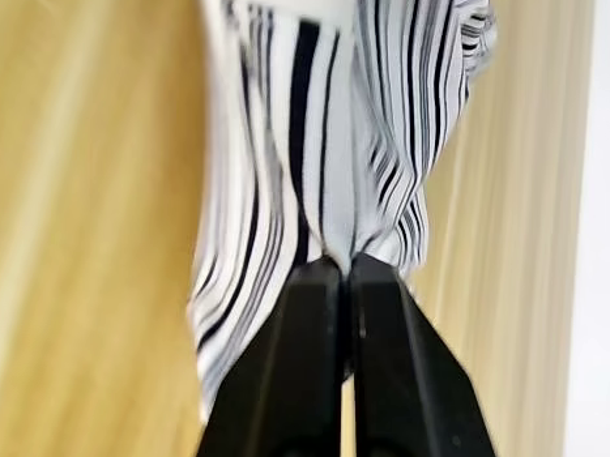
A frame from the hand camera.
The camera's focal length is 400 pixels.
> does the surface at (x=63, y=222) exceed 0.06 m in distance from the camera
yes
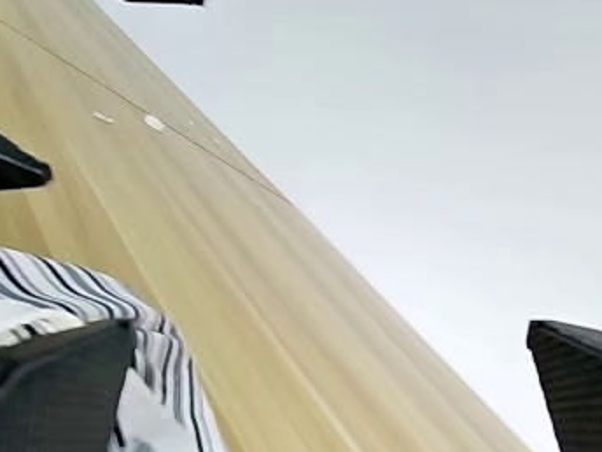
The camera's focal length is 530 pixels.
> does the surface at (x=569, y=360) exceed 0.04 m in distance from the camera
yes
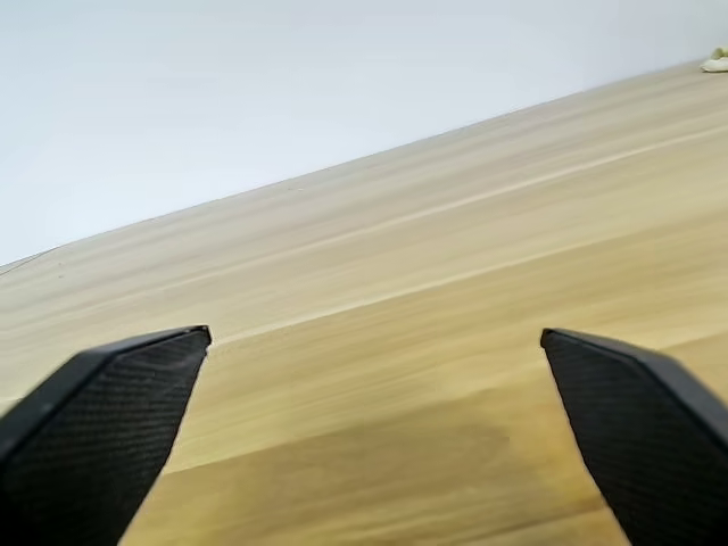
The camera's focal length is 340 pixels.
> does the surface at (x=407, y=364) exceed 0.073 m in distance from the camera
yes
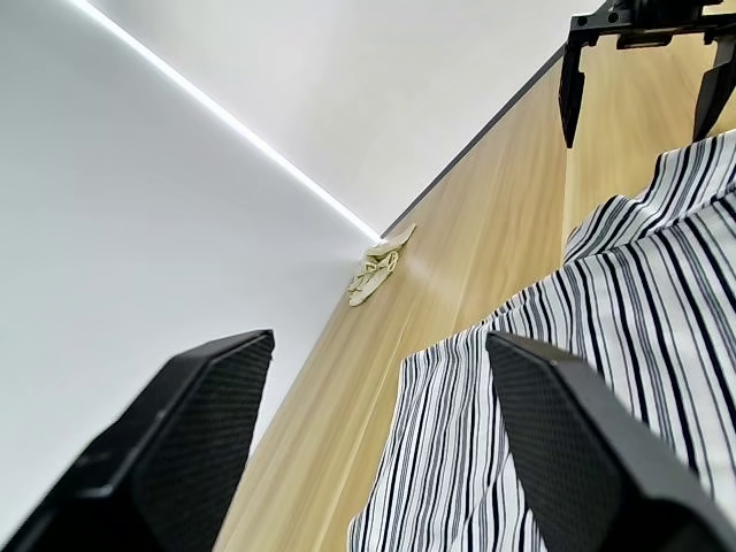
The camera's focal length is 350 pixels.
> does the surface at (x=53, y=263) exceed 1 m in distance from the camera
no
